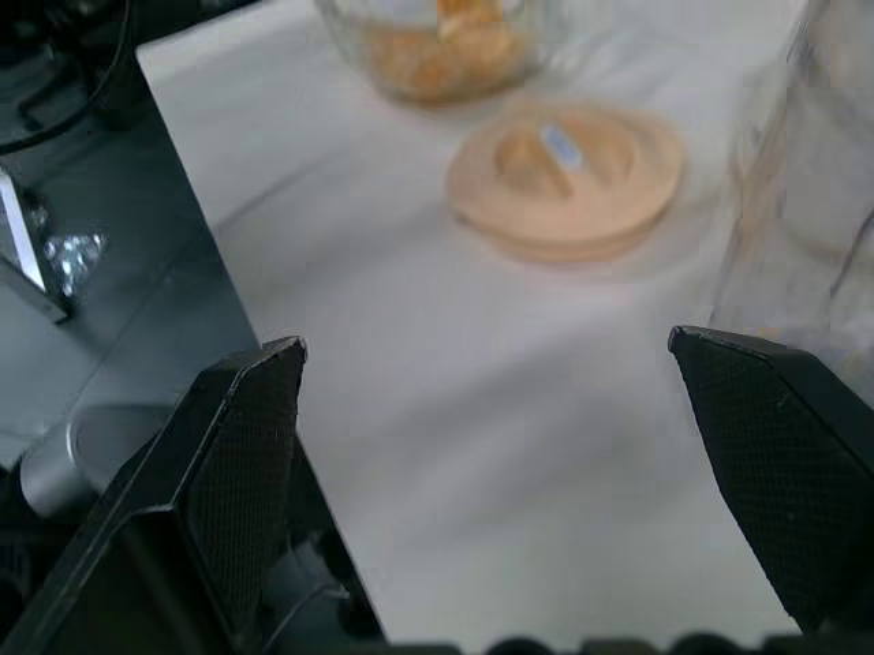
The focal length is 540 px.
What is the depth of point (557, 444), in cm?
22.9
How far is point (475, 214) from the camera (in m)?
0.307
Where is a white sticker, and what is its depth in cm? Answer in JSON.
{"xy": [560, 143], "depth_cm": 32.1}
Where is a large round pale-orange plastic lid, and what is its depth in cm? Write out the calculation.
Location: (563, 183)
Edges: (448, 177), (677, 187)
Apparent size = √((677 - 448)² + (187 - 177)²) = 229 px
Physical size ≈ 13.1 cm
Depth = focal length × physical size / apparent size = 540 × 13.1 / 229 = 30.9 cm
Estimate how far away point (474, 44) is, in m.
0.368
